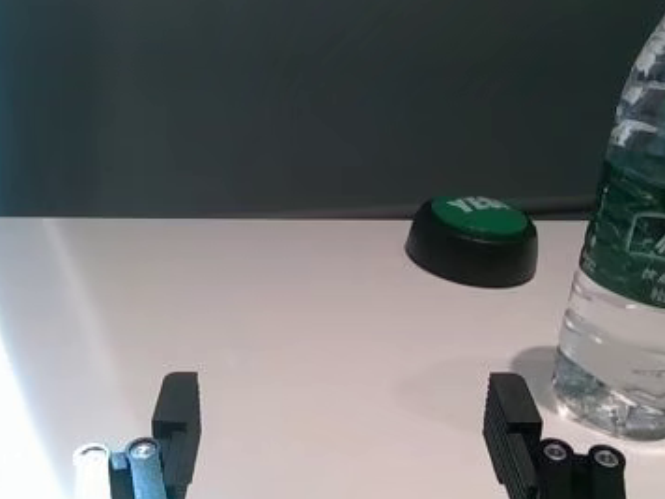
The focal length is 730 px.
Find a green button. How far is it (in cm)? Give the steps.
Pixel: (484, 215)
Edge pixels: (431, 207), (527, 223)
Apparent size = sqrt((527 - 431)^2 + (223 - 207)^2) = 97 px
True size ≈ 6.3 cm
Depth = focal length * true size / apparent size = 730 * 6.3 / 97 = 47.4 cm
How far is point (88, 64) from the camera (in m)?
0.928
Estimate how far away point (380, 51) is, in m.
1.069
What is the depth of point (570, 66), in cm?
120.5
